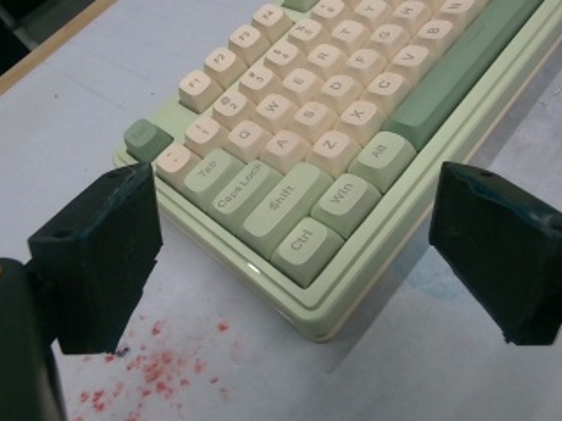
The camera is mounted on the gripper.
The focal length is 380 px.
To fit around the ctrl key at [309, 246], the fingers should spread 2cm.
